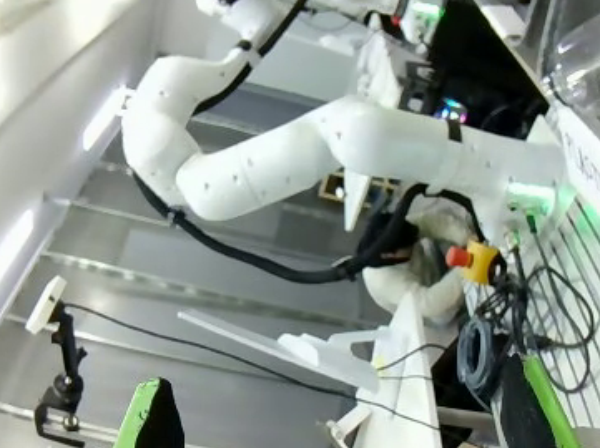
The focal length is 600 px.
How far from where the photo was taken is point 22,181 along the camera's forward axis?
3595 millimetres

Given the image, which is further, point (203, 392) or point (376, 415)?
point (203, 392)

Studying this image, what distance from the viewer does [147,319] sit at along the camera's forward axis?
3.967m

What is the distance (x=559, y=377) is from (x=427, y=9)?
142.9 centimetres

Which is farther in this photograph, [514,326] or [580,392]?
[514,326]

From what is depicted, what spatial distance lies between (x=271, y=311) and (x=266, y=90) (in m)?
2.899

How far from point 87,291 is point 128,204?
0.911 metres

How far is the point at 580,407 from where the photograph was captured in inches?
29.64

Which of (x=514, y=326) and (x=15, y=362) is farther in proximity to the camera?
(x=15, y=362)

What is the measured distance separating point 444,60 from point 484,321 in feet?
4.323

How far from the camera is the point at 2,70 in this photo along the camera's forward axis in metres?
2.849

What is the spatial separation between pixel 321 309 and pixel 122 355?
1548mm

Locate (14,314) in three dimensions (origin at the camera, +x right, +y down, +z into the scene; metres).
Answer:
(-1.812, 0.561, 3.522)

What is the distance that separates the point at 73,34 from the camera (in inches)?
143.79

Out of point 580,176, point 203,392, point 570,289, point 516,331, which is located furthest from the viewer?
point 203,392

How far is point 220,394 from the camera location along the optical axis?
375.2cm

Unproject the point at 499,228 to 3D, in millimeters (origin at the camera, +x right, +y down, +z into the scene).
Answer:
(347, 6, 1018)

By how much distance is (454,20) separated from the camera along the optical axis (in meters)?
1.883

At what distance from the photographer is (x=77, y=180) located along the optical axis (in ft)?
14.699

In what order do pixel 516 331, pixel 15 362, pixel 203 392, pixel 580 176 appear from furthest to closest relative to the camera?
pixel 203 392
pixel 15 362
pixel 516 331
pixel 580 176

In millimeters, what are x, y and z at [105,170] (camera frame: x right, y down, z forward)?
(-1583, -444, 4762)

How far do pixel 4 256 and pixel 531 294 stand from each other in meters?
3.284

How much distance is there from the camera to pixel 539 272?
95.6 centimetres
